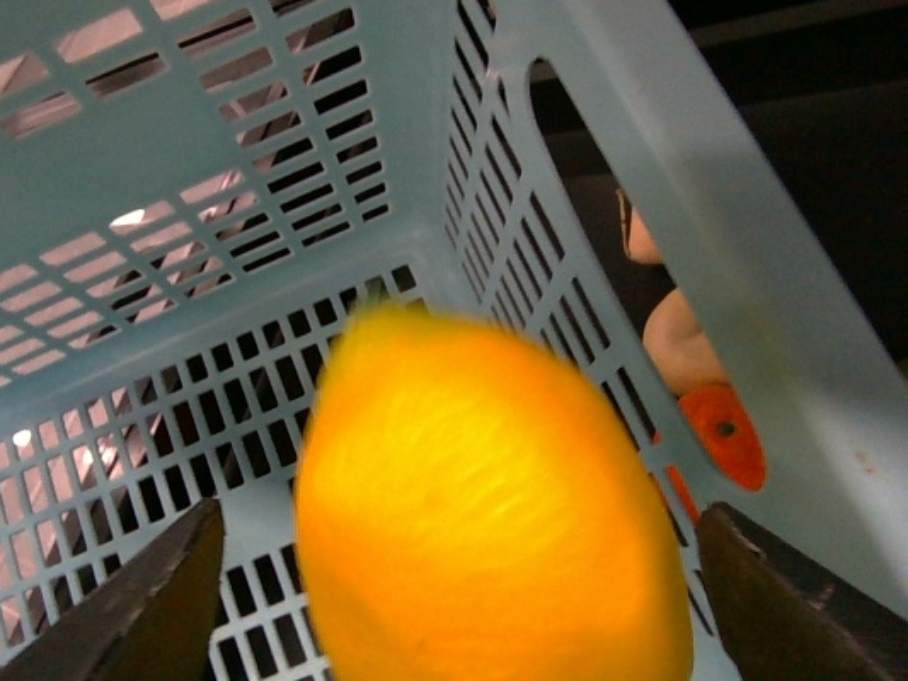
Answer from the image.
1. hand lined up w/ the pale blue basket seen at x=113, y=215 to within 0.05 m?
no
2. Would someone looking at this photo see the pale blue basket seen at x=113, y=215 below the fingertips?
no
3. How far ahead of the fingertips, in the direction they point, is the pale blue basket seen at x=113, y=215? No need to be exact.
about 0.17 m
